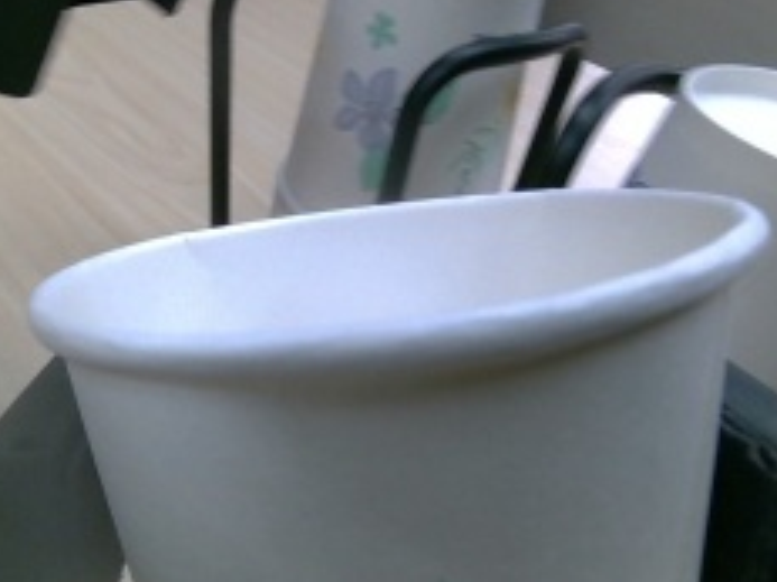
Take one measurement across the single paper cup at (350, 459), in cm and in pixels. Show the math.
Physical span ≈ 5.5 cm
Endpoints: (95, 459), (711, 459)
Span in the image = 711 - 95 = 616 px
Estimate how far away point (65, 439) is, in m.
0.075
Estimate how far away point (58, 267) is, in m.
0.289
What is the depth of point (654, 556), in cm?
6.3
